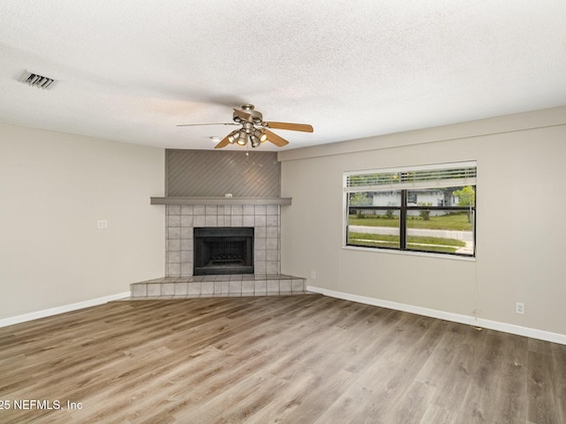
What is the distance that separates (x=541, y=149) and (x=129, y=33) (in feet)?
12.5

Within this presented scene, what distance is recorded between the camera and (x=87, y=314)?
3.95 metres

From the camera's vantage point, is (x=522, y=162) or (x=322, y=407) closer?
(x=322, y=407)

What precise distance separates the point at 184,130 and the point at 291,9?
2.75 metres

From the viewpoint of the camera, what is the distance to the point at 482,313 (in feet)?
10.8

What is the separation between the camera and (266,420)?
6.23 ft

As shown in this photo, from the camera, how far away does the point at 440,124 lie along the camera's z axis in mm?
3473

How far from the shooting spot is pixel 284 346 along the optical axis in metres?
2.95

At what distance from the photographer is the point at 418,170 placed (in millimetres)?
3846

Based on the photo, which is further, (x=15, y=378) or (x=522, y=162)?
(x=522, y=162)

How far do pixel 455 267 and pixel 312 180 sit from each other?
97.1 inches

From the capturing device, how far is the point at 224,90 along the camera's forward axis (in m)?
2.56

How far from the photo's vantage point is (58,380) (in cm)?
241

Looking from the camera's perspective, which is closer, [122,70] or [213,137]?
[122,70]

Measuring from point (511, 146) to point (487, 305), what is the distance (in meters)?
1.82

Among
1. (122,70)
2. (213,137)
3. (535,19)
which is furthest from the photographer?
(213,137)

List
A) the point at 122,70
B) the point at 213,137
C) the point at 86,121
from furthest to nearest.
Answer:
the point at 213,137, the point at 86,121, the point at 122,70

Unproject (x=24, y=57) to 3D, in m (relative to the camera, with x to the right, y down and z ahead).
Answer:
(-1.76, -1.06, 2.06)

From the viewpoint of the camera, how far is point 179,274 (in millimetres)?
5145

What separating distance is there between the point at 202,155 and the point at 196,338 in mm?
3152

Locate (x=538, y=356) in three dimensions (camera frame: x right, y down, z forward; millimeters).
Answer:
(2391, 1351, 2612)

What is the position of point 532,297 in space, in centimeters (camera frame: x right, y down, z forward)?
(266, 91, 298)

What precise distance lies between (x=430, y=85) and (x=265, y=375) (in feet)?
9.14
